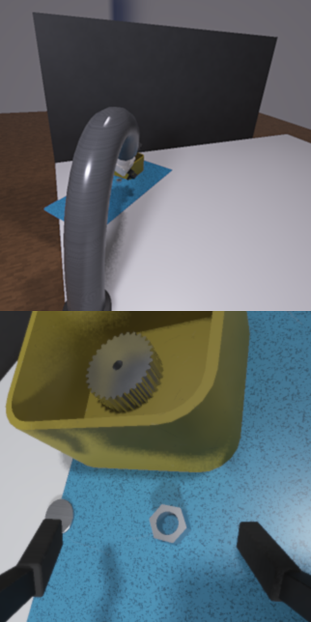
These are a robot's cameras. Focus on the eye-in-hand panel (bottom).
Compared with the jaws, the coin is off to the left.
In the wrist camera view, aligning the jaws with the bin takes a move of 0.026 m right and 0.096 m up.
The separation between the fingertips and the gear measures 0.108 m.
